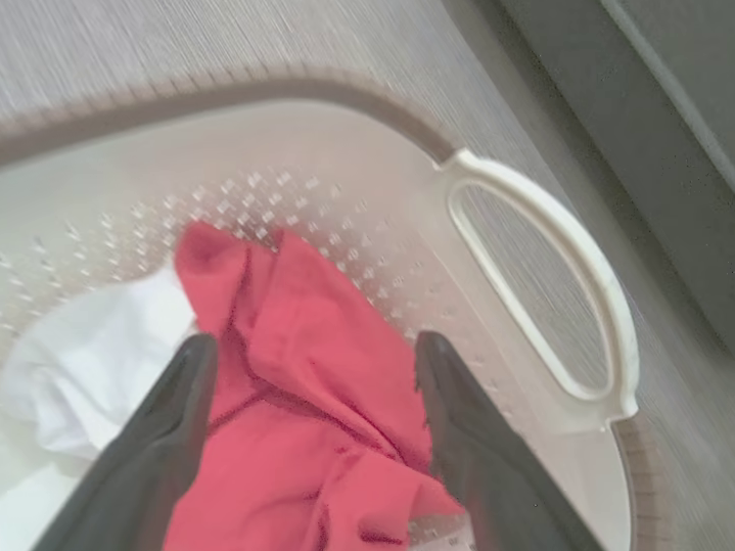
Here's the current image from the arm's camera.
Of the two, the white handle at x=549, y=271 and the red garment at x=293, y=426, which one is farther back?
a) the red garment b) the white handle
b) the white handle

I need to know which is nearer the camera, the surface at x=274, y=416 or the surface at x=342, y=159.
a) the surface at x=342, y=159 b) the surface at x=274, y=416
a) the surface at x=342, y=159

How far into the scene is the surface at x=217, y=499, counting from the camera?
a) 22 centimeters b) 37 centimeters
a) 22 centimeters

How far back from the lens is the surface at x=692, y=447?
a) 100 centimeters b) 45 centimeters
b) 45 centimeters

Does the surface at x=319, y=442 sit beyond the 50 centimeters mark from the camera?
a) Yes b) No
b) No

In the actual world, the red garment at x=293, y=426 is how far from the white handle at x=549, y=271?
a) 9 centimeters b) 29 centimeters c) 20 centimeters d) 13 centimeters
b) 29 centimeters

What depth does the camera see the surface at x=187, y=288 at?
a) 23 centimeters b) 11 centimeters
a) 23 centimeters

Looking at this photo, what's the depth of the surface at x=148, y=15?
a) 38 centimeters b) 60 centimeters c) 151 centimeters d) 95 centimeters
a) 38 centimeters

